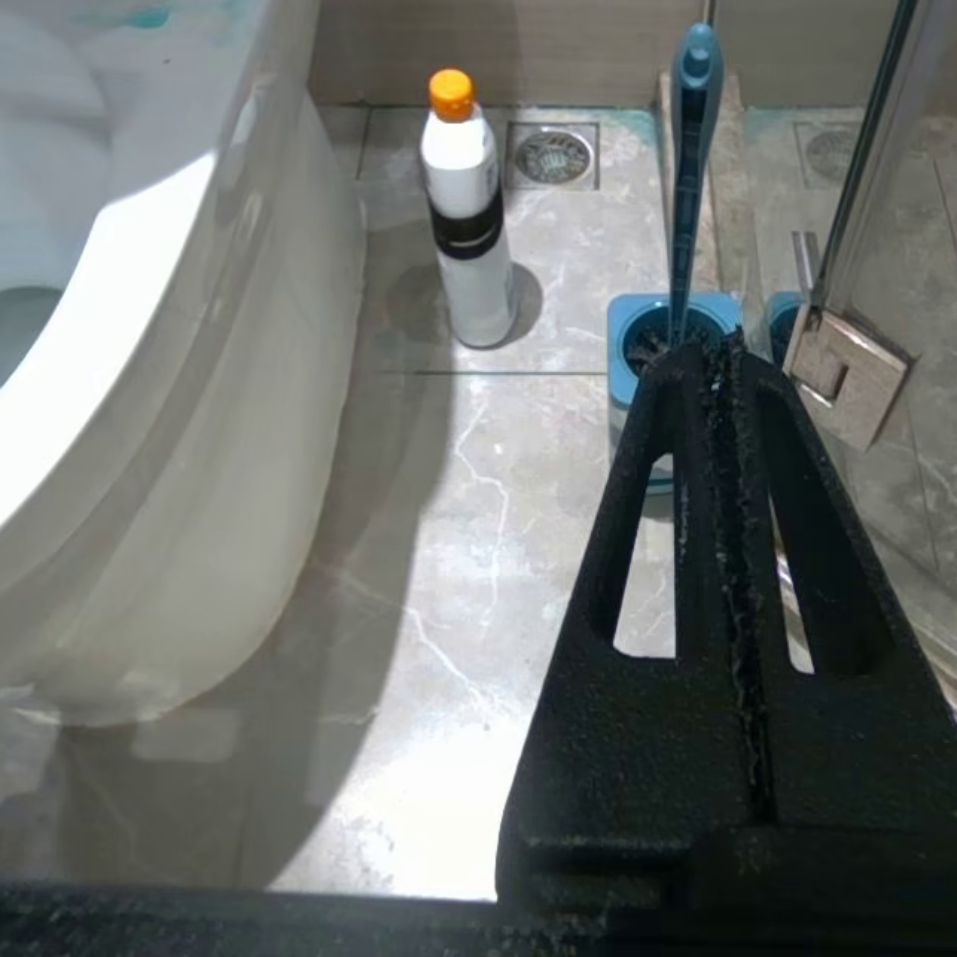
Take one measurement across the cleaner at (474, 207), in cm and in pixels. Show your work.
Real size ≈ 5.2 cm
Opposite edges: (431, 214), (501, 203)
Apparent size = √((501 - 431)² + (214 - 203)²) = 71 px
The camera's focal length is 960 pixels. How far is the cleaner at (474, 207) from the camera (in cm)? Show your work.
Depth = focal length · real size / apparent size = 960 · 5.2 / 71 = 70.3 cm
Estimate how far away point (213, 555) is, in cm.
63.1
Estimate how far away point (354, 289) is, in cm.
83.9
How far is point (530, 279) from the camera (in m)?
0.865
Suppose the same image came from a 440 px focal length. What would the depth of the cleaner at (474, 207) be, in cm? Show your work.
Depth = focal length · real size / apparent size = 440 · 5.2 / 71 = 32.2 cm
